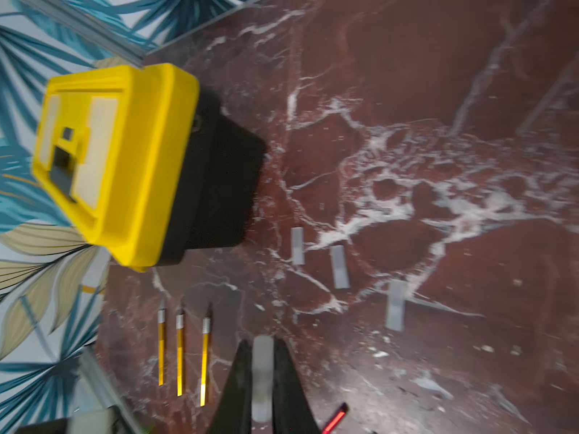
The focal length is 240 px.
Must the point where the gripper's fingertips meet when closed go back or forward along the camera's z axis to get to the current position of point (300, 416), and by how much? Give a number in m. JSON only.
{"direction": "back", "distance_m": 0.033}

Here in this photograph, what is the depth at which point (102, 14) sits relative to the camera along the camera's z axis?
469 millimetres

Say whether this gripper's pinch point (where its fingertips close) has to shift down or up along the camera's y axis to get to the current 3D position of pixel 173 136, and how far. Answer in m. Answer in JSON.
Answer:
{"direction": "up", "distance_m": 0.114}

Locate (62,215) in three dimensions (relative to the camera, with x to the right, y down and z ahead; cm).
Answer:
(-53.5, -0.3, 51.2)

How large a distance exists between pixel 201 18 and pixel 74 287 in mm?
649

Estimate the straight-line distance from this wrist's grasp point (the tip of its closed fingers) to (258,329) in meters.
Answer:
0.235

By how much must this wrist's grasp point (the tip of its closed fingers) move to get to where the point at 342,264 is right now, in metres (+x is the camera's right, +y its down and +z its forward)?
(0.063, -0.004, 0.163)

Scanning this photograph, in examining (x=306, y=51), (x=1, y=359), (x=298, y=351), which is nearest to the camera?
(x=298, y=351)

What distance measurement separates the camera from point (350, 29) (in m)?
0.282

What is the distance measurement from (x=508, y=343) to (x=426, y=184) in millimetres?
124

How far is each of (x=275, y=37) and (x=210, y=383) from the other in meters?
0.470

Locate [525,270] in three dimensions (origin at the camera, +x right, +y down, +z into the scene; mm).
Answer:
(168, 36, 199)

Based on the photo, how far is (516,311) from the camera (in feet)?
0.654

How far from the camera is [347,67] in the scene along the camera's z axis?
0.922 feet

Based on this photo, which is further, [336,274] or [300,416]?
[336,274]

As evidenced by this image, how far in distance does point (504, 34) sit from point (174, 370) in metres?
0.552

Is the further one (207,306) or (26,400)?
(26,400)

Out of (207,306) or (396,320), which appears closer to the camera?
(396,320)

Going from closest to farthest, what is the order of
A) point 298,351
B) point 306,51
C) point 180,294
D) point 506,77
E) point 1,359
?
point 506,77 < point 298,351 < point 306,51 < point 180,294 < point 1,359

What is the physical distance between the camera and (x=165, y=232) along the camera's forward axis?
0.216m

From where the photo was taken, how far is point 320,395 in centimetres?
26.5

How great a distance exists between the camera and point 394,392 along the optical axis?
232mm

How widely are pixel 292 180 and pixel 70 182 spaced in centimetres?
26.0

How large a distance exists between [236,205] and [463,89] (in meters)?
0.244

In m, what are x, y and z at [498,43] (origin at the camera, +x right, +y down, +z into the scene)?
(0.166, -0.130, 0.217)

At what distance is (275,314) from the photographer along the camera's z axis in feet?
0.989

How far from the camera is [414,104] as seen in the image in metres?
0.243
